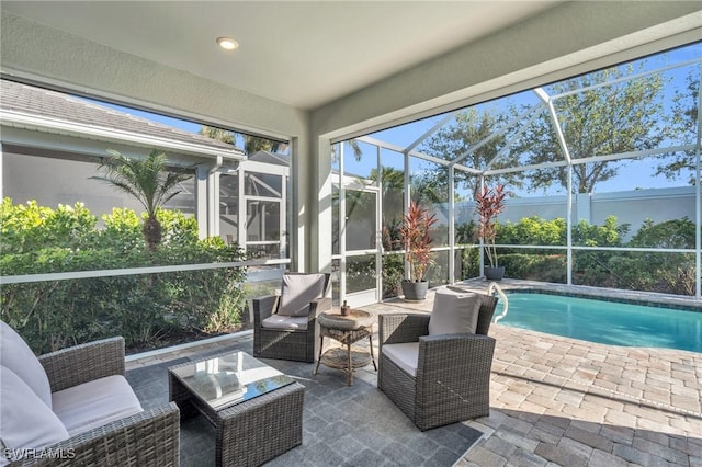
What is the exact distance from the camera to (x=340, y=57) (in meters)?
3.67

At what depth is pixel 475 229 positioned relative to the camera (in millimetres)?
9758

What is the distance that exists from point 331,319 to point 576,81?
7.27 meters

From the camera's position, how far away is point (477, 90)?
11.8ft

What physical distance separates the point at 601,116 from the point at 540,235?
3.30 meters

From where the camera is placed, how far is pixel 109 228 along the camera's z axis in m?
3.84

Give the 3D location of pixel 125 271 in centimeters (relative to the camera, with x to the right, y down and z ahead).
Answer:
(-267, 45, 389)

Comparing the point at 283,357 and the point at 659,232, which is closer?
the point at 283,357

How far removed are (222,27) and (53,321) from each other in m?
3.53

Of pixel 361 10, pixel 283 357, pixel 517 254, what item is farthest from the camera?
pixel 517 254

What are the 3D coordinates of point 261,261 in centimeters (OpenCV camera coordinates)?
(-137, 43, 504)

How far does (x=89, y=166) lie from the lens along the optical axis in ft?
12.1

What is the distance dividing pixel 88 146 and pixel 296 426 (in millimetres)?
3763

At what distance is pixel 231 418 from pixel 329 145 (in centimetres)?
450

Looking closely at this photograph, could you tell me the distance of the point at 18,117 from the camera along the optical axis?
325cm

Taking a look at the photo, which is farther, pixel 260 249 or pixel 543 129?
pixel 543 129

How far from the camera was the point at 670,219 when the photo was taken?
7629mm

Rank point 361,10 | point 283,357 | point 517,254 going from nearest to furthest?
1. point 361,10
2. point 283,357
3. point 517,254

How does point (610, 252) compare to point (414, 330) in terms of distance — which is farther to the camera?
point (610, 252)

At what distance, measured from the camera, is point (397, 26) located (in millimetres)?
3135

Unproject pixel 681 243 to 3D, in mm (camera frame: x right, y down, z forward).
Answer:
(7467, 235, 7422)

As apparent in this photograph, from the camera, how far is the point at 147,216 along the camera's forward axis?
13.4ft

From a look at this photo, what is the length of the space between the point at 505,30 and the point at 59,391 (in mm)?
4596
